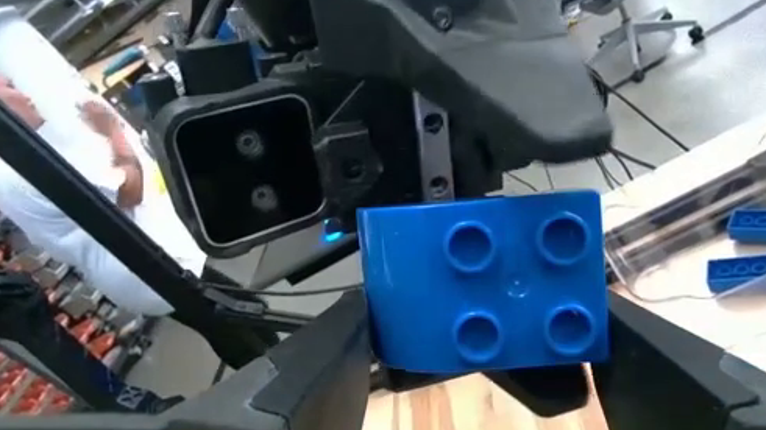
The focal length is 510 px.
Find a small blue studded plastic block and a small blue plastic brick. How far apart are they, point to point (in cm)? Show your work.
Small blue studded plastic block: at (485, 265), depth ≈ 9.0 cm
Small blue plastic brick: at (755, 226), depth ≈ 54.8 cm
Offset across the image ≈ 35.1 cm
Depth offset = 54.8 - 9.0 = 45.8 cm
Straight-line distance = √(offset across the image² + depth offset²) = √(35.1² + 45.8²) = 57.7 cm
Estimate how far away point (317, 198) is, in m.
0.166
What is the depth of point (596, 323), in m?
0.091
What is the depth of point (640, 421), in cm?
8.1
